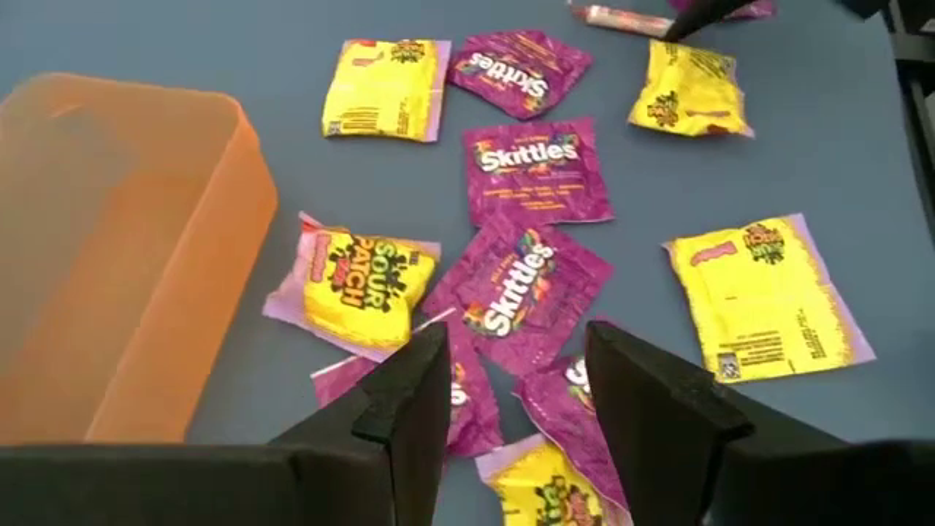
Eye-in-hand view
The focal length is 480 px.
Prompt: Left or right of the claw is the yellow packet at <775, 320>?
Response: Right

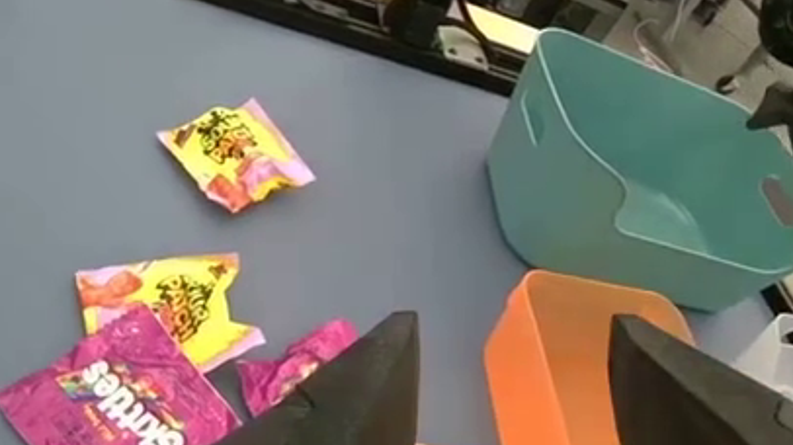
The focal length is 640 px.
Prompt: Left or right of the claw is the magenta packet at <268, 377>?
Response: Left

